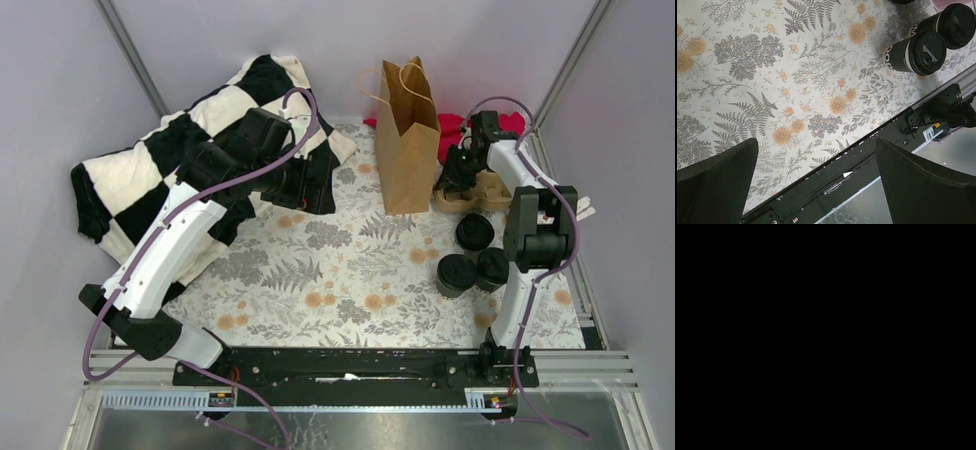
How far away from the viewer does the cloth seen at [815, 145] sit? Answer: Approximately 18.8 inches.
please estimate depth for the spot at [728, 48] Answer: Approximately 15.0 inches.
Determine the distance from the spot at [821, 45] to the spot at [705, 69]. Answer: Approximately 9.4 inches.
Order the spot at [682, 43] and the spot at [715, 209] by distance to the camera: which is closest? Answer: The spot at [715, 209].
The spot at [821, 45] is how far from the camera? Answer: Approximately 17.4 inches.
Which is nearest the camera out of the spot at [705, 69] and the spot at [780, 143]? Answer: The spot at [705, 69].
